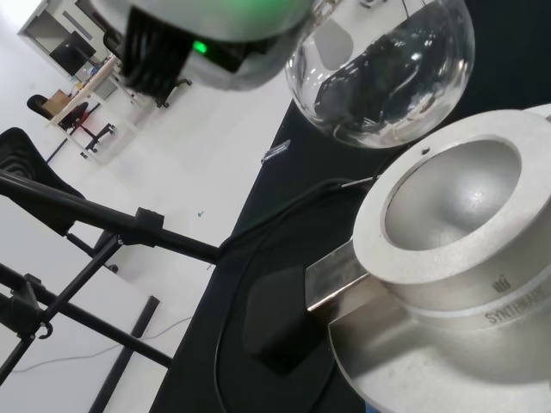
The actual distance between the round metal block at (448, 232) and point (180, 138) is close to 390.6 cm.
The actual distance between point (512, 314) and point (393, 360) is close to 4.3 cm.
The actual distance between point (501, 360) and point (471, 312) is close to 1.5 cm.
